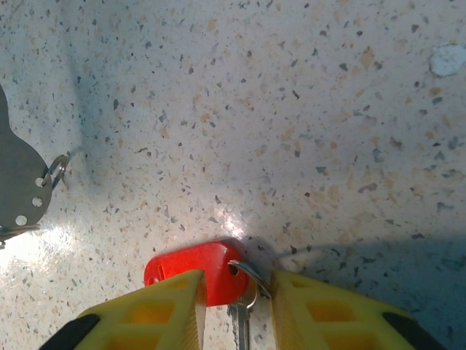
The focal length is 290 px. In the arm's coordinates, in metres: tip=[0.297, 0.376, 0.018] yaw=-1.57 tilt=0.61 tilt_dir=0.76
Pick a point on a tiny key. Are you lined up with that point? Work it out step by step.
Tiny key: pixel (218, 273)
Going straight down, the gripper lands at: (240, 282)
Gap right in the picture ~ -0.007 m
Gap up in the picture ~ 0.002 m
Picture right, in the arm's axes = (cos(yaw), sin(yaw)) = (cos(-1.57), sin(-1.57)) = (0.001, -1.000)
Picture up, in the arm's axes = (-sin(yaw), cos(yaw)) = (1.000, 0.001)
Move = gap right * picture right + gap up * picture up = -0.007 * (0.001, -1.000) + 0.002 * (1.000, 0.001) = (0.002, 0.007) m
Goal = tip + move = (0.297, 0.376) + (0.002, 0.007) = (0.299, 0.383) m
Distance to move = sqrt(0.002**2 + 0.007**2) = 0.007 m
Lined up (within 0.02 m)? 0.007 < 0.02, so yes
